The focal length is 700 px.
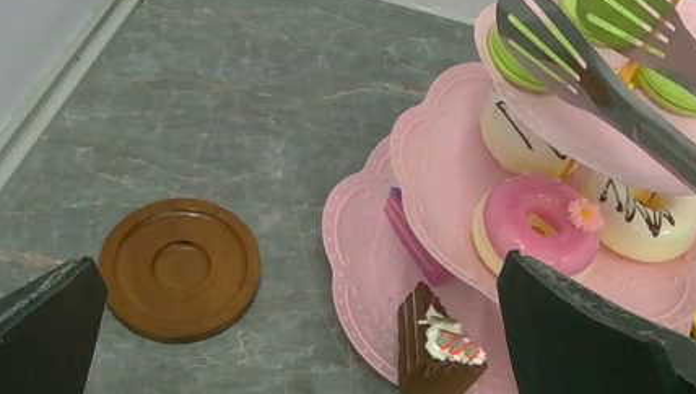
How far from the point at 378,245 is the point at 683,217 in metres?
0.201

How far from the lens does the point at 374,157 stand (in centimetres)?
55.4

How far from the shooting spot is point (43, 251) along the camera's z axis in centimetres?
47.5

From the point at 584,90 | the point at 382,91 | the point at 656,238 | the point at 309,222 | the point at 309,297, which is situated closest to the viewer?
the point at 584,90

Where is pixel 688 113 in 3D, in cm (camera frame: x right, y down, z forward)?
(16.3, -4.0, 34.4)

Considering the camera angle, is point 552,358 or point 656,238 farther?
point 656,238

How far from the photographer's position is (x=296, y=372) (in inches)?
17.81

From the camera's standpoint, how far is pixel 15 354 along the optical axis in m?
0.102

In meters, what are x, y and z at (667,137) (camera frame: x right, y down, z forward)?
(0.117, -0.022, 0.265)

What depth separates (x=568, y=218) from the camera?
0.388 m

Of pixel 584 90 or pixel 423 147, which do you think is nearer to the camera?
pixel 584 90

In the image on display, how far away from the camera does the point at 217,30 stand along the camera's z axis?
639 mm

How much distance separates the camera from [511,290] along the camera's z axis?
0.144 m

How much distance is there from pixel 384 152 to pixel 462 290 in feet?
0.409

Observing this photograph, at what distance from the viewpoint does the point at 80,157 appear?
1.732 ft

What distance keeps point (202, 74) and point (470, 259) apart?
317 mm

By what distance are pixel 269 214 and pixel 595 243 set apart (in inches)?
9.33

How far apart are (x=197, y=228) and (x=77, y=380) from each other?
1.218ft

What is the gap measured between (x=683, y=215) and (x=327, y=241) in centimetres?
22.1

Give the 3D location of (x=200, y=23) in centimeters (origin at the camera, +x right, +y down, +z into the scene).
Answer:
(-13.7, -16.0, 64.1)

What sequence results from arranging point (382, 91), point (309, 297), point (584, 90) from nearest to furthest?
point (584, 90) < point (309, 297) < point (382, 91)

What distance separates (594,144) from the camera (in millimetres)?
318

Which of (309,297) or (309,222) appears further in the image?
(309,222)
